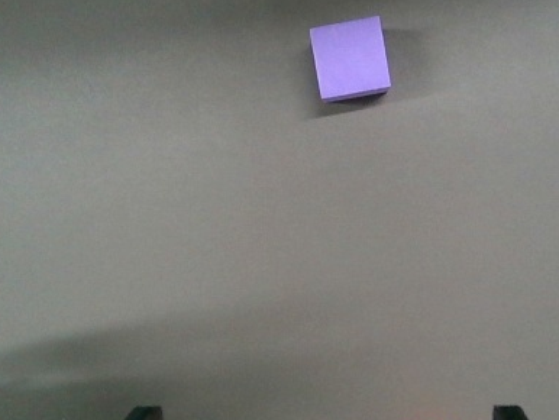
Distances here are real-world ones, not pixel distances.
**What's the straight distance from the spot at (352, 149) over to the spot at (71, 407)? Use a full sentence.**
The spot at (71, 407) lies at a distance from the spot at (352, 149) of about 40.9 centimeters.

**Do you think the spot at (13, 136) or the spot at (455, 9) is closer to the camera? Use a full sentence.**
Of the spot at (13, 136) and the spot at (455, 9), the camera is closer to the spot at (455, 9).

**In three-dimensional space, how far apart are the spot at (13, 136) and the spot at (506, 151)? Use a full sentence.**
Measured in 3D, the distance from the spot at (13, 136) to the spot at (506, 151) is 48.7 centimeters.

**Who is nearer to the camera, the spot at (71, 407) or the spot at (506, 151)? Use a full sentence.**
In the depth comparison of the spot at (71, 407) and the spot at (506, 151), the closer one is the spot at (506, 151).

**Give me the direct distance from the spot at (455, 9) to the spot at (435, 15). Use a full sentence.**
The spot at (435, 15) lies at a distance from the spot at (455, 9) of about 2.0 centimeters.

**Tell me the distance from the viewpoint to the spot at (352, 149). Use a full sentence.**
From the lens, the spot at (352, 149) is about 54.6 centimeters away.

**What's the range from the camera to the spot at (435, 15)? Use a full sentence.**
The range from the camera to the spot at (435, 15) is 51.8 centimeters.

